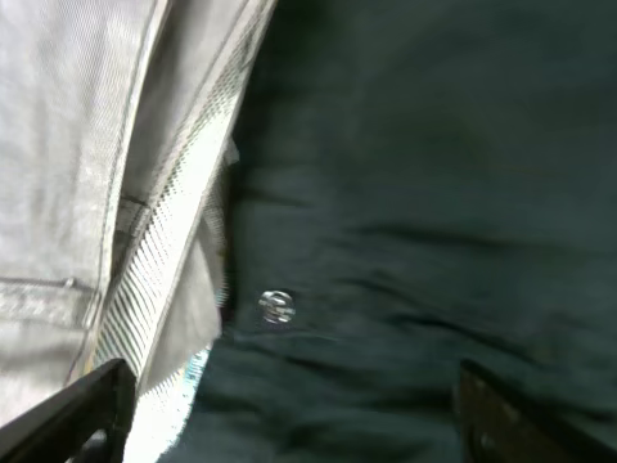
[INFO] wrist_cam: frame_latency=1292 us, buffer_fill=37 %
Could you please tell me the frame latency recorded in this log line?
1292 us
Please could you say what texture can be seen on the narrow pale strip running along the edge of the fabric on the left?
Fine ribbed lines
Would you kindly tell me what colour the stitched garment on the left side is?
It is a pale grey.
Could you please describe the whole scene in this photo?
The photo is a close-up of fabric, with a pale, stitched garment on the left and a large, dark, wrinkled piece of cloth filling the rest. A small shiny round fastener sits on the dark cloth near its left edge. Dark gripper fingers reach in from the two bottom corners.
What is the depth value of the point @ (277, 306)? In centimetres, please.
20.7
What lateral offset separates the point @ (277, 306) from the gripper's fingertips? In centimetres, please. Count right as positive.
-0.9
